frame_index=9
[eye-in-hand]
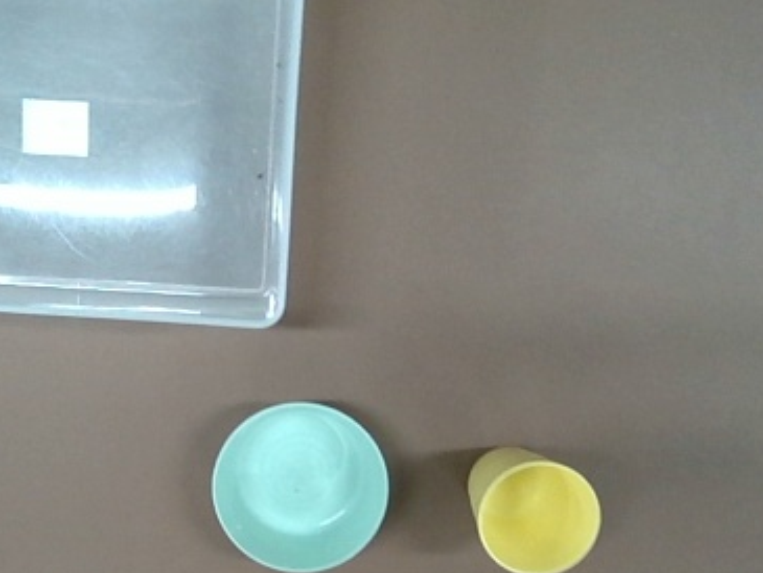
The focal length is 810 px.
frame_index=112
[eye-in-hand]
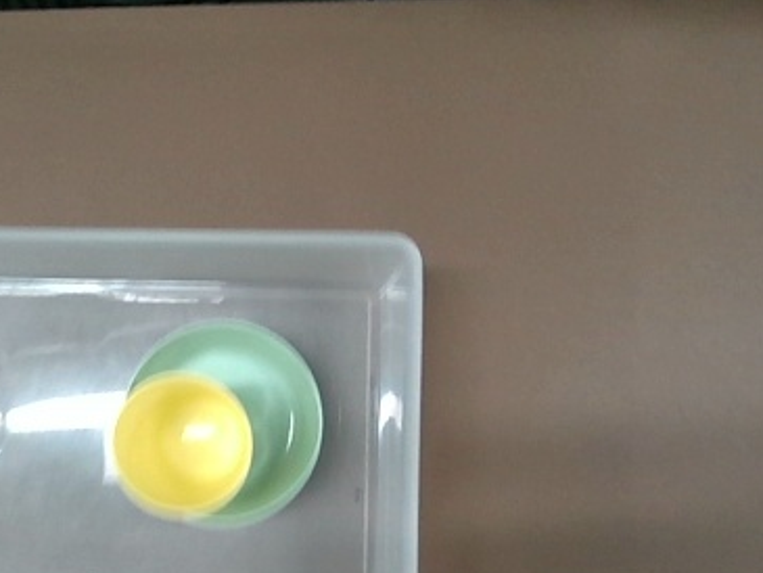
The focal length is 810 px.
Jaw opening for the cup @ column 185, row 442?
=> ~7.6 centimetres
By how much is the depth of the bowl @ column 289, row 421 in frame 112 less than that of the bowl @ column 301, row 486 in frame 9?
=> 9.7 centimetres
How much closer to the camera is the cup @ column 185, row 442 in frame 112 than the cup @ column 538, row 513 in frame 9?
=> 14.1 centimetres
